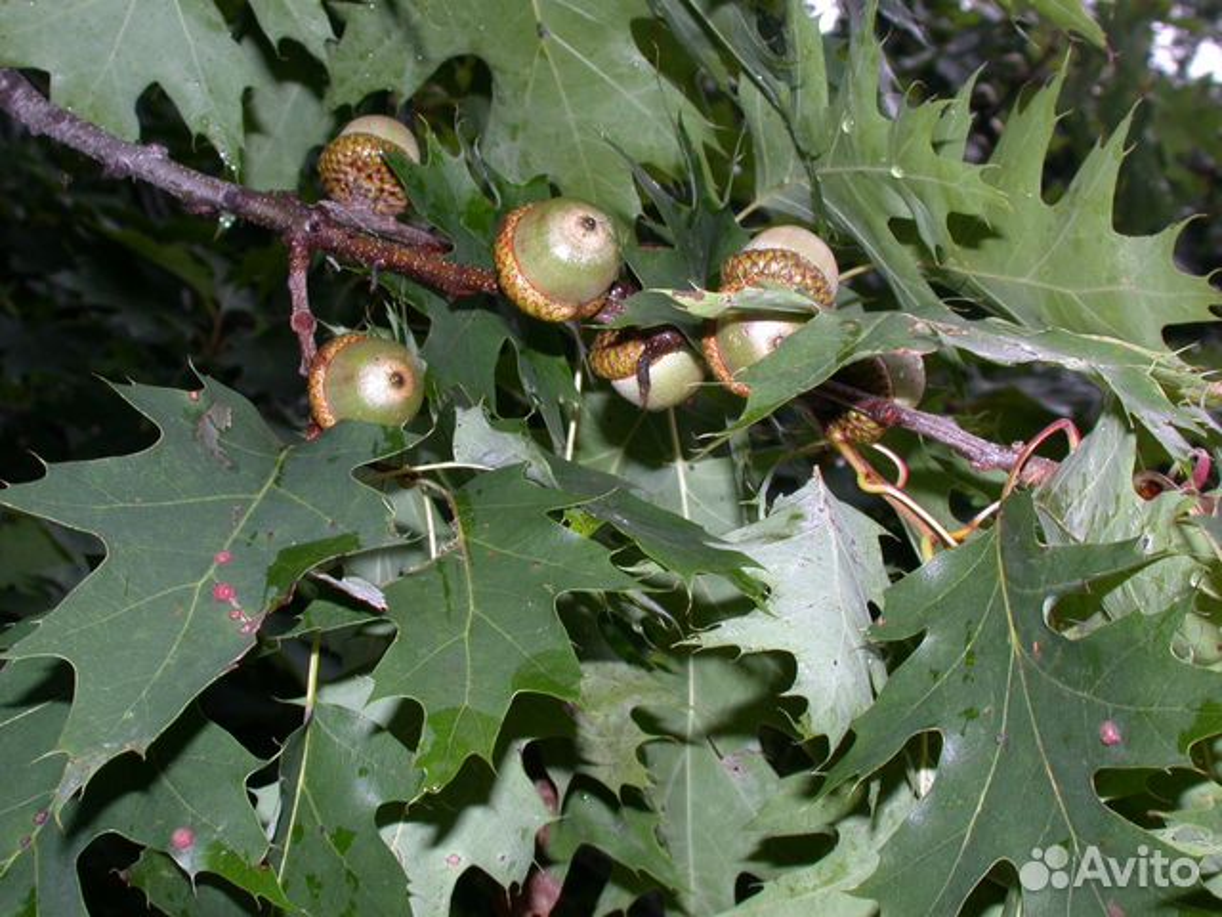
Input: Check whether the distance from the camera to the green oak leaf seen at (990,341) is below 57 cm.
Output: yes
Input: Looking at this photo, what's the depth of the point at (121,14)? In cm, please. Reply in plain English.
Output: The point at (121,14) lies at roughly 39.9 cm from the camera.
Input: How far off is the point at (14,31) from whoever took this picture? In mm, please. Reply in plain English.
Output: The estimated depth of the point at (14,31) from the camera is 389 mm.
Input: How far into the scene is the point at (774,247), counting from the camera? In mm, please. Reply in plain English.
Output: Along the camera's viewing axis, the point at (774,247) is 368 mm out.
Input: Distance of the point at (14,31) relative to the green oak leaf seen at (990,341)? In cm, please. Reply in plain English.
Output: The straight-line distance between the green oak leaf seen at (990,341) and the point at (14,31) is 19.2 cm.
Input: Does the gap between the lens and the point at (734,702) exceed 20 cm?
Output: yes
